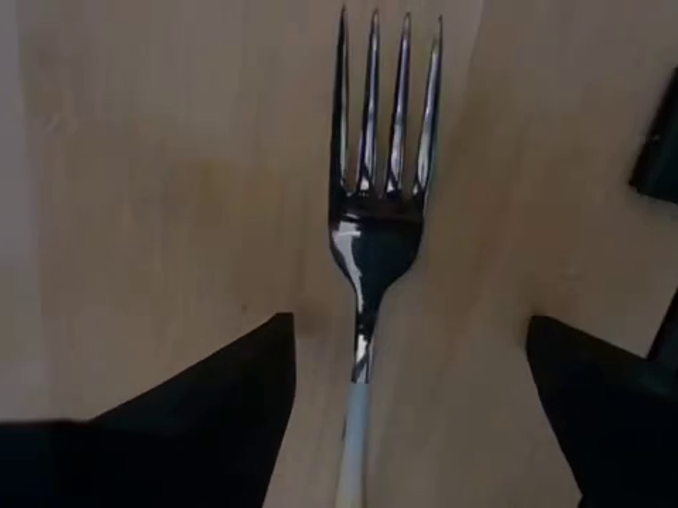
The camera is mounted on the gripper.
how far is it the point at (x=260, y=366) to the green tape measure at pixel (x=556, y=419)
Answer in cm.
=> Green tape measure not found
